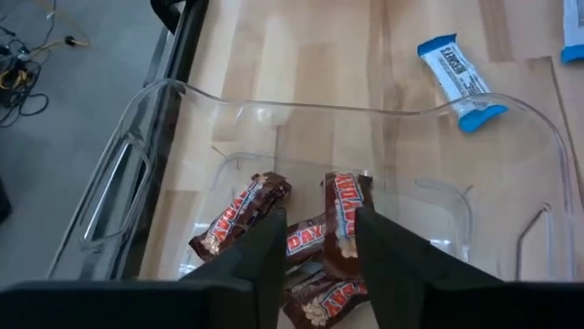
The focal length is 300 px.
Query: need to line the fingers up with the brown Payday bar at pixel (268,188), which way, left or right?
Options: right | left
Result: left
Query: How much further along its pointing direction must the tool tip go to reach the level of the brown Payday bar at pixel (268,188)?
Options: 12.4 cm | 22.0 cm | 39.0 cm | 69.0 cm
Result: 12.4 cm
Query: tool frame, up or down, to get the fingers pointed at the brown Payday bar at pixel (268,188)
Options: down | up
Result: down
